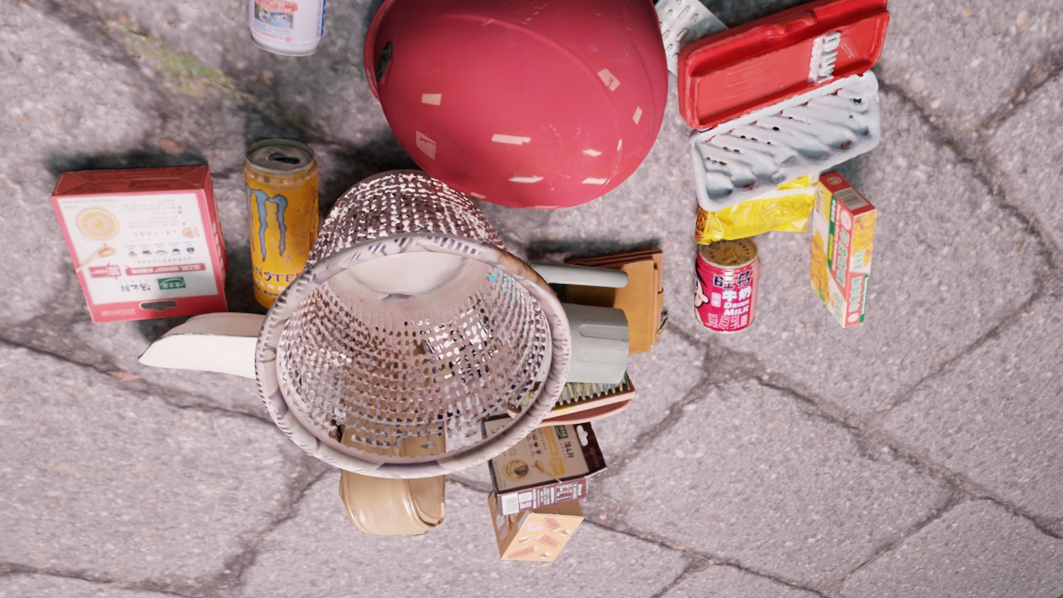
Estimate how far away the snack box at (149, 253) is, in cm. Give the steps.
Edges: (65, 241), (223, 241)
Actual span: about 13.5 cm
Span in pixels = 223 - 65 = 158 px
Focal length: about 760 px
Distance = focal length * actual span / span in pixels = 760 * 13.5 / 158 = 64.9 cm
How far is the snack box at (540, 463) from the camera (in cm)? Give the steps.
Edges: (491, 480), (602, 454)
Actual span: about 13.3 cm
Span in pixels = sqrt((602 - 491)^2 + (480 - 454)^2) = 114 px
Distance = focal length * actual span / span in pixels = 760 * 13.3 / 114 = 88.7 cm
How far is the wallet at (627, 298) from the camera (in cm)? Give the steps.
Edges: (629, 252), (629, 353)
Actual span: about 11.0 cm
Span in pixels = 353 - 252 = 101 px
Distance = focal length * actual span / span in pixels = 760 * 11.0 / 101 = 82.8 cm
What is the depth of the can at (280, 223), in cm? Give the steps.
Edges: (262, 139), (269, 306)
Actual span: about 14.5 cm
Span in pixels = sqrt((269 - 262)^2 + (306 - 139)^2) = 167 px
Distance = focal length * actual span / span in pixels = 760 * 14.5 / 167 = 66.0 cm
